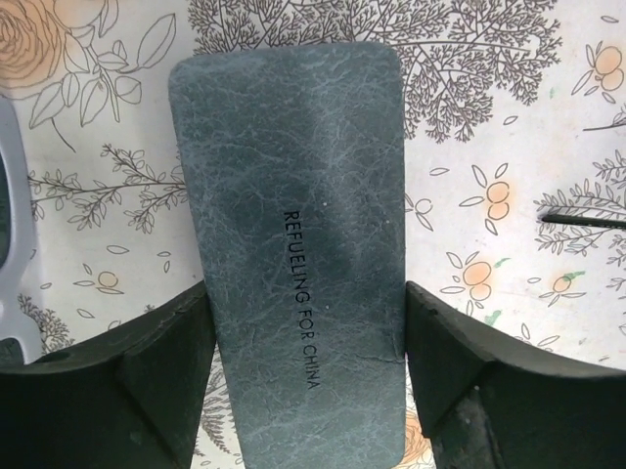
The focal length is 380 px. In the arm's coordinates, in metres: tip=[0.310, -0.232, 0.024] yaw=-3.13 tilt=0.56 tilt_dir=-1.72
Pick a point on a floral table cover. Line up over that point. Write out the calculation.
Floral table cover: pixel (515, 90)
Spot straight below the gripper: (309, 287)
Offset right in the image ≈ 0.078 m
Offset up in the image ≈ 0.075 m
Image right, in the arm's axes = (cos(yaw), sin(yaw)) = (cos(-3.13), sin(-3.13)) = (-1.000, -0.012)
Image up, in the arm's axes = (-sin(yaw), cos(yaw)) = (0.012, -1.000)
Move = offset right × image right + offset up × image up = 0.078 × (-1.000, -0.012) + 0.075 × (0.012, -1.000) = (-0.077, -0.076) m
New position = tip + move = (0.310, -0.232) + (-0.077, -0.076) = (0.233, -0.308) m
Length of the move = √((-0.077)² + (-0.076)²) = 0.108 m
Lined up before the move (within 0.02 m)? 0.108 ≥ 0.02, so no
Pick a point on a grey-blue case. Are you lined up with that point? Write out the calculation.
Grey-blue case: pixel (290, 132)
Spot straight below the gripper: (309, 287)
Offset right in the image ≈ -0.008 m
Offset up in the image ≈ 0.060 m
Image right, in the arm's axes = (cos(yaw), sin(yaw)) = (cos(-3.13), sin(-3.13)) = (-1.000, -0.012)
Image up, in the arm's axes = (-sin(yaw), cos(yaw)) = (0.012, -1.000)
Move = offset right × image right + offset up × image up = -0.008 × (-1.000, -0.012) + 0.060 × (0.012, -1.000) = (0.009, -0.060) m
New position = tip + move = (0.310, -0.232) + (0.009, -0.060) = (0.319, -0.292) m
Length of the move = √(0.009² + (-0.060)²) = 0.061 m
Lined up (within 0.02 m)? 0.061 ≥ 0.02, so no
